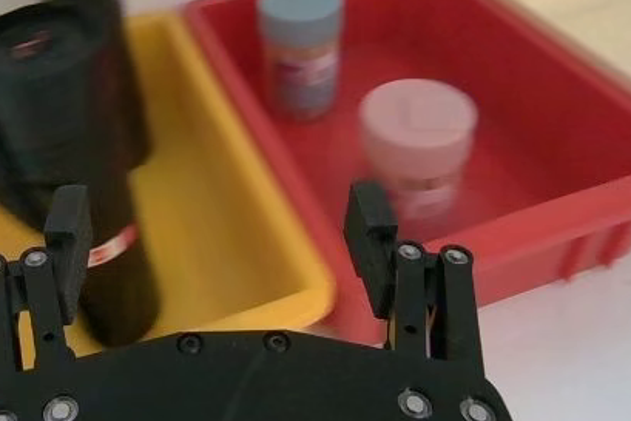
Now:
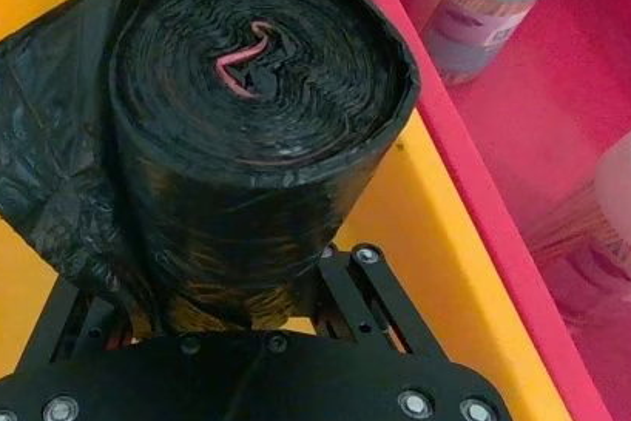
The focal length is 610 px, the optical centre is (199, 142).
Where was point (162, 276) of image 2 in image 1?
[26, 172]
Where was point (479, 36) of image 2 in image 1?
[305, 77]
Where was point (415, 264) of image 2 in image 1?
[250, 214]
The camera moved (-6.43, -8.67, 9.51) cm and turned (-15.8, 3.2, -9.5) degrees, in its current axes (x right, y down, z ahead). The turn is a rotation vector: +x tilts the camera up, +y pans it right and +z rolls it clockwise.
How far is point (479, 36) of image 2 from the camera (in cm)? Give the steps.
In image 1: (305, 77)
Lens distortion: small
With the camera's turn undone = (305, 77) rotated by (15.8, -3.2, 9.5) degrees = (300, -83)
Shift in x = 300 - 479 = -179 px
Pixels from centre = 300 - 199 = 101 px
Depth = (focal length * move right - pixels from centre * move ahead) / shift = (610 * (-6.43) - 101 * 9.51) / (-179) = (-3922.3 - 960.51) / (-179) = -4882.81 / (-179) = 27.3 cm
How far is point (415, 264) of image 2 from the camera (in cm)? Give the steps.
In image 1: (250, 214)
Lens distortion: small
With the camera's turn undone = (250, 214) rotated by (15.8, -3.2, 9.5) degrees = (217, 50)
Shift in y = 50 - 264 = -214 px
Pixels from centre = 50 - 142 = -92 px
Depth = (focal length * move down - pixels from centre * move ahead) / shift = (610 * (-8.67) - (-92) * 9.51) / (-214) = (-5288.7 - (-874.92)) / (-214) = -4413.78 / (-214) = 20.6 cm
